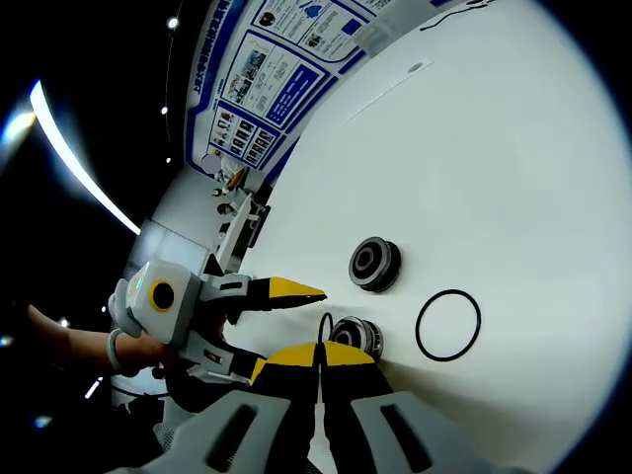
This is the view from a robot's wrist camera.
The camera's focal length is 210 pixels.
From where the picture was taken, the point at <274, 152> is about 118.1 in away.
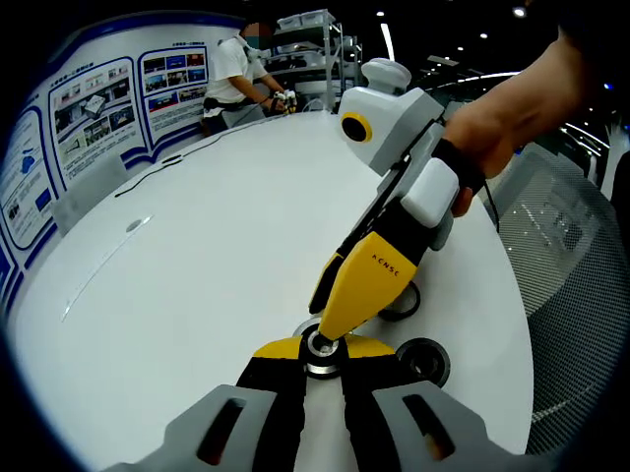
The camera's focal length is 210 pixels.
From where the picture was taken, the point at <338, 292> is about 3.9 in away.
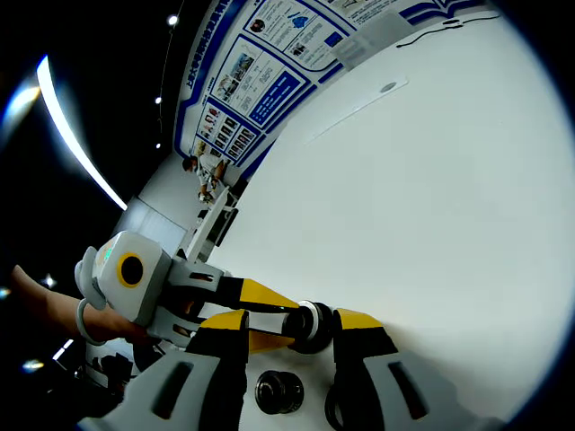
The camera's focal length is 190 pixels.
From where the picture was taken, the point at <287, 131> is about 33.5 in away.
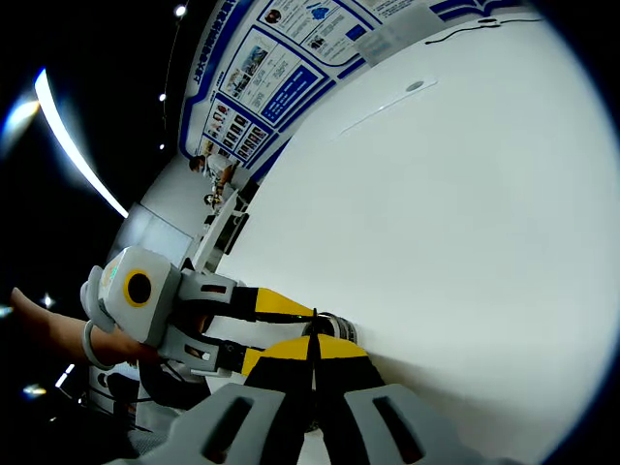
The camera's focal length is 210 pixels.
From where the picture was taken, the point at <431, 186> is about 5.9 in away.
